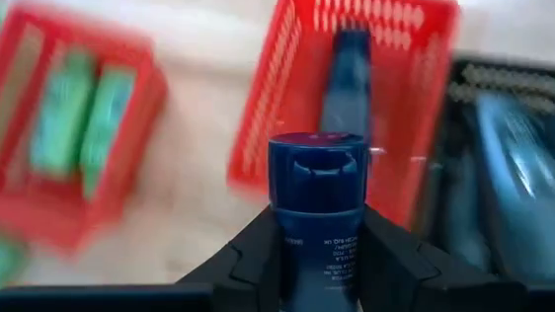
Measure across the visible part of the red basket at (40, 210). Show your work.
Physical size ≈ 15.6 cm
Edge pixels: (18, 236), (97, 23)
Size in pixels = sqrt((97 - 18)^2 + (236 - 23)^2) = 227 px
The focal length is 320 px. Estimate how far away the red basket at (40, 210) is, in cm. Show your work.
Depth = focal length * physical size / size in pixels = 320 * 15.6 / 227 = 22.0 cm
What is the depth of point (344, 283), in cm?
8.3
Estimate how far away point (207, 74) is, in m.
0.267
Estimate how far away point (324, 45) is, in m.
0.257
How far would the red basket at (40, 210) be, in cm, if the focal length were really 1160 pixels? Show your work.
Depth = focal length * physical size / size in pixels = 1160 * 15.6 / 227 = 79.7 cm
